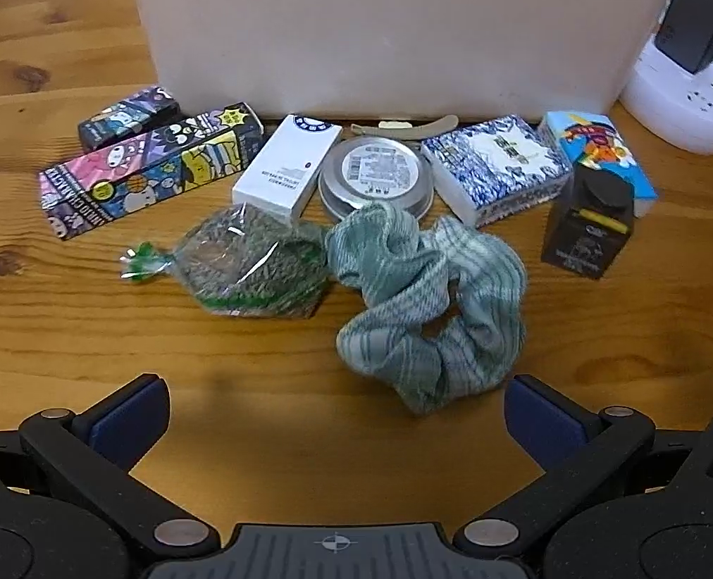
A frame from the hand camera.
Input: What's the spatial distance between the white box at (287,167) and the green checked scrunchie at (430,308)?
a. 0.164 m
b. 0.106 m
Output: b
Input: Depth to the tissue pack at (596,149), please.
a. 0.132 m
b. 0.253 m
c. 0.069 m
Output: b
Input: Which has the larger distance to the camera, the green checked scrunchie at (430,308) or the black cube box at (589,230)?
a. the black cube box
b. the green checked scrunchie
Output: a
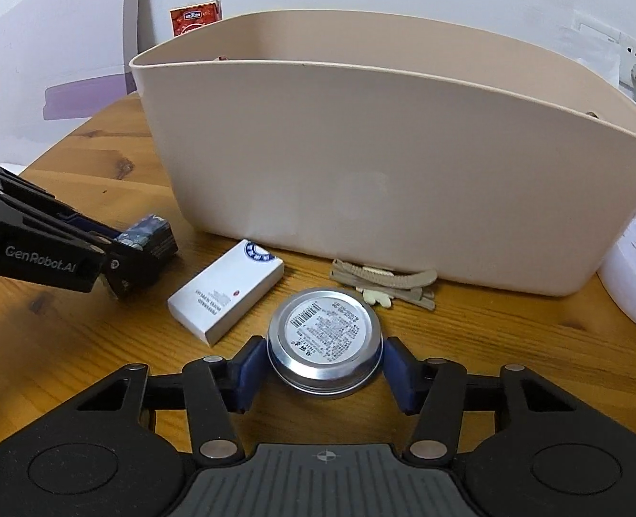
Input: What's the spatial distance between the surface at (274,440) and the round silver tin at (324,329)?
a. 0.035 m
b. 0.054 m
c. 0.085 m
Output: b
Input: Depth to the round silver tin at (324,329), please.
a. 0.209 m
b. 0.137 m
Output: b
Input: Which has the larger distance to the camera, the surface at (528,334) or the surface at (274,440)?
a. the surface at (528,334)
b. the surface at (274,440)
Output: a
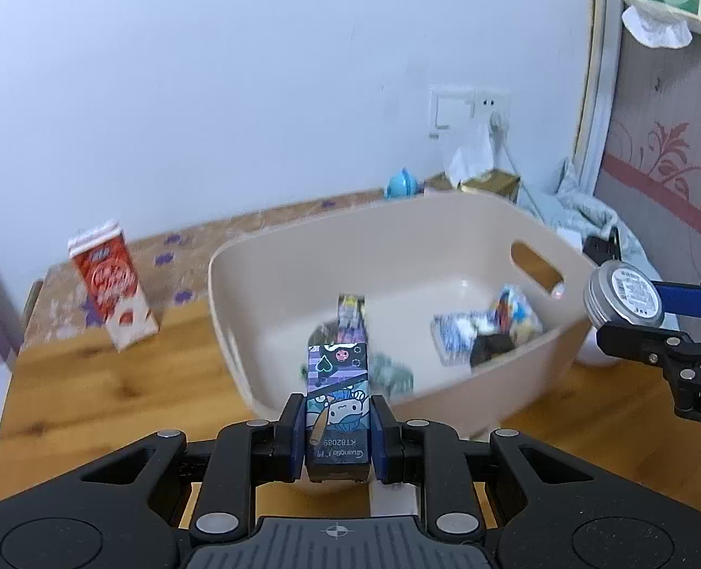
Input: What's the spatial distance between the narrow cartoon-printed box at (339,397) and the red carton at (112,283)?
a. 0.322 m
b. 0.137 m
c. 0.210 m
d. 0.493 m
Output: a
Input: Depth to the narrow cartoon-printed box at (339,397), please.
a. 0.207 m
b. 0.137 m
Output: b
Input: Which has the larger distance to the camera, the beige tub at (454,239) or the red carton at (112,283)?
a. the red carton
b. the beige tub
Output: b
